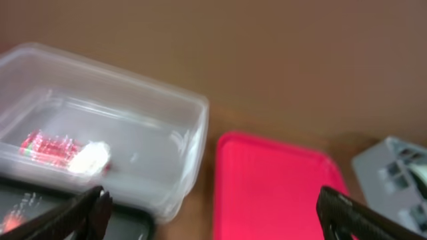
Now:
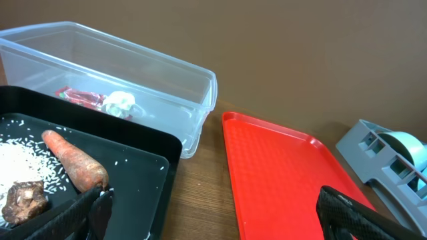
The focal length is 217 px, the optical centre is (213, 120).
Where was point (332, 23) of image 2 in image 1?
[370, 26]
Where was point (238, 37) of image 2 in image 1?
[241, 44]
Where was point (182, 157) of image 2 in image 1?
[164, 218]
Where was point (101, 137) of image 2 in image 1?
hidden
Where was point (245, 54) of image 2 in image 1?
[250, 63]
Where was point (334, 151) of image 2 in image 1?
[349, 167]
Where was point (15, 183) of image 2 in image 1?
out of view
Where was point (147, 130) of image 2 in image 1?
[120, 204]
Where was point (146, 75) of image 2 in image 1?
[129, 104]
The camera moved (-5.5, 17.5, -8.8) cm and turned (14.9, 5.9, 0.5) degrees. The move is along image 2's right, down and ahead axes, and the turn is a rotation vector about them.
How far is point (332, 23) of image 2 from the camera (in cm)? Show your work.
In image 1: (370, 26)
Lens distortion: small
Corrected for the turn = (370, 26) rotated by (-14.9, -5.9, -0.5) degrees = (328, 90)
Parallax in y = 90 - 23 = 67 px
Pixels from centre = 90 - 120 = -30 px
Depth = (focal length · move down - pixels from centre · move ahead) / parallax = (217 · 17.5 - (-30) · (-8.8)) / 67 = (3797.5 - 264) / 67 = 3533.5 / 67 = 52.7 cm
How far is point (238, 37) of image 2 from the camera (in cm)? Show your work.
In image 1: (241, 44)
Lens distortion: small
Corrected for the turn = (241, 44) rotated by (-14.9, -5.9, -0.5) degrees = (217, 104)
Parallax in y = 104 - 37 = 67 px
Pixels from centre = 104 - 120 = -16 px
Depth = (focal length · move down - pixels from centre · move ahead) / parallax = (217 · 17.5 - (-16) · (-8.8)) / 67 = (3797.5 - 140.8) / 67 = 3656.7 / 67 = 54.6 cm
